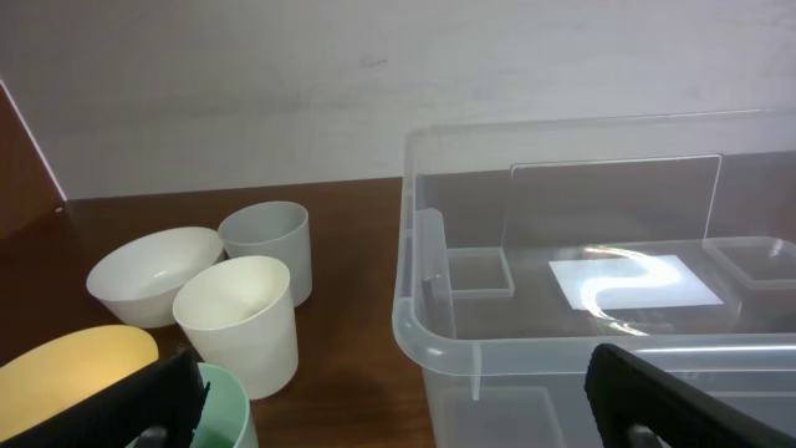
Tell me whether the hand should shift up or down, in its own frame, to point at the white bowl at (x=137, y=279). down
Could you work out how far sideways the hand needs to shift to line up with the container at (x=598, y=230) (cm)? 19.9 right
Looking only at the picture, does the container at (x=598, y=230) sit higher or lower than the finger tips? Higher.
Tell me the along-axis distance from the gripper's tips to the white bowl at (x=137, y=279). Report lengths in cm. 26.4
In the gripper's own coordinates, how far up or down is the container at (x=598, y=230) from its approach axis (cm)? 11.0 down
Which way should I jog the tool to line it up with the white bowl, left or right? left
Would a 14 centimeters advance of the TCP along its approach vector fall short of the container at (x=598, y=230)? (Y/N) Y.
